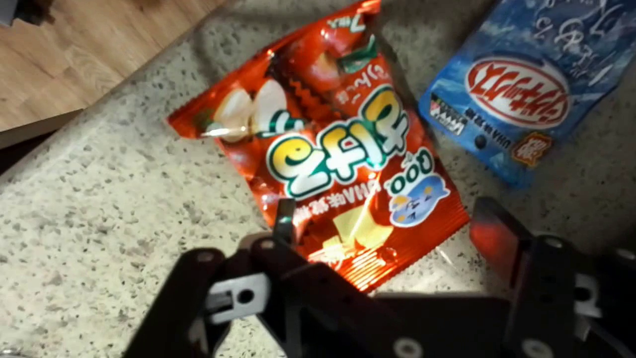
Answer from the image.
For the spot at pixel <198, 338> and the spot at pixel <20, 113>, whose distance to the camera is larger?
the spot at pixel <20, 113>

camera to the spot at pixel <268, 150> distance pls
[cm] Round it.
about 16 cm

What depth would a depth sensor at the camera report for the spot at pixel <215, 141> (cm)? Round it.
about 18 cm

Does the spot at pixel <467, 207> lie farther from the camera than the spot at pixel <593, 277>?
yes

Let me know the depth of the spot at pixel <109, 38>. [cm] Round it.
about 87 cm

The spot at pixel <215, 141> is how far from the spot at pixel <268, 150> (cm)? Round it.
about 3 cm

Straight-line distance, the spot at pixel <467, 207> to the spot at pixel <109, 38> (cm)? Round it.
about 95 cm

